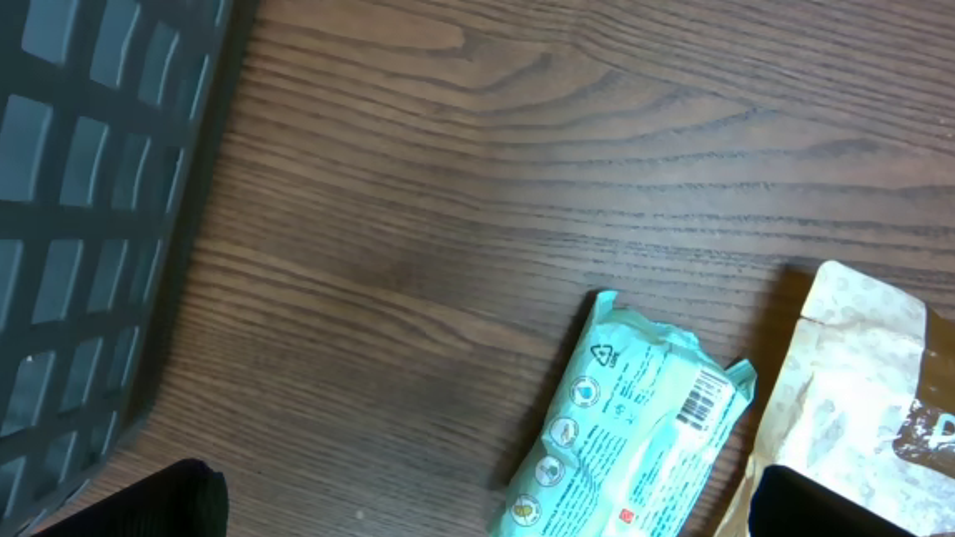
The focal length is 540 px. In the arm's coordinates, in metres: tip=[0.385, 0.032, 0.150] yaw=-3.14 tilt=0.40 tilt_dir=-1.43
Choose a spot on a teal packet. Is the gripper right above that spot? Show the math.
Teal packet: at (606, 484)
Spot straight below the gripper: (498, 354)
Error right in the image ≈ 0.047 m
Error up in the image ≈ -0.051 m
Image right, in the arm's axes = (cos(yaw), sin(yaw)) = (cos(-3.14), sin(-3.14)) = (-1.000, -0.002)
Image up, in the arm's axes = (-sin(yaw), cos(yaw)) = (0.002, -1.000)
Move = error right × image right + error up × image up = 0.047 × (-1.000, -0.002) + (-0.051) × (0.002, -1.000) = (-0.047, 0.051) m
Goal = tip + move = (0.385, 0.032) + (-0.047, 0.051) = (0.338, 0.083) m
Distance to move = √((-0.047)² + 0.051²) = 0.069 m
Lined up (within 0.02 m)? 0.069 ≥ 0.02, so no
